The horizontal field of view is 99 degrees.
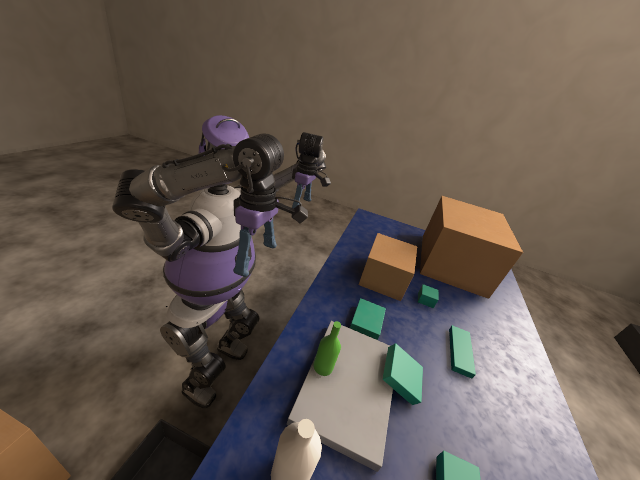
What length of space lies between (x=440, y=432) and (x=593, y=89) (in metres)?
3.572

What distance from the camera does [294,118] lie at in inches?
149.92

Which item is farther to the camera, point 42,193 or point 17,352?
point 42,193

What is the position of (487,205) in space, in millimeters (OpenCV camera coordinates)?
(2127, -438, 3478)

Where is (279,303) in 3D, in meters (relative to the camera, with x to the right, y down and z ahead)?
(-0.343, 0.538, 2.321)

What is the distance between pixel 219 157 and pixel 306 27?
3665 mm

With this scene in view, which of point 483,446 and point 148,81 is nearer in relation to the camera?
point 483,446

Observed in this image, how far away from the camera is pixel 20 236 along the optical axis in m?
2.406

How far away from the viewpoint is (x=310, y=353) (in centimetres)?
101.7

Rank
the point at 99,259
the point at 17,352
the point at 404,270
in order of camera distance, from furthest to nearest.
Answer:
1. the point at 99,259
2. the point at 17,352
3. the point at 404,270

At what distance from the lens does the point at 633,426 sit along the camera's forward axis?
6.500 ft

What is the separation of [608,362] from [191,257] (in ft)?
11.655

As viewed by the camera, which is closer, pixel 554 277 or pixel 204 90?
pixel 554 277

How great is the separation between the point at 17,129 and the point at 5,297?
305.2 cm

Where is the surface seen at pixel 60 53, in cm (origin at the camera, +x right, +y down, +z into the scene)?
(-352.5, -253.3, 372.0)

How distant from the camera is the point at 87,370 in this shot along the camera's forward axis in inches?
63.74

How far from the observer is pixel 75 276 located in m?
2.161

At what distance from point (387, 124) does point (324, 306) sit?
9.649ft

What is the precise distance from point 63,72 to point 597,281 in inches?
300.61

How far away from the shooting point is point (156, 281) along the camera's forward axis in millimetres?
2271

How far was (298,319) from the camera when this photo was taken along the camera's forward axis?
3.729 ft

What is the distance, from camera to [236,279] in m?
1.178

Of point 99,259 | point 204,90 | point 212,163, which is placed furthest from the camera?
point 204,90
